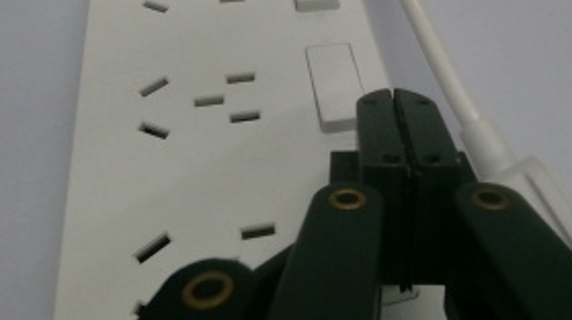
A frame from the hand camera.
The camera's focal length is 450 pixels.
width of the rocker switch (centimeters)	1.3
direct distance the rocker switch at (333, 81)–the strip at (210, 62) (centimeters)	3.6
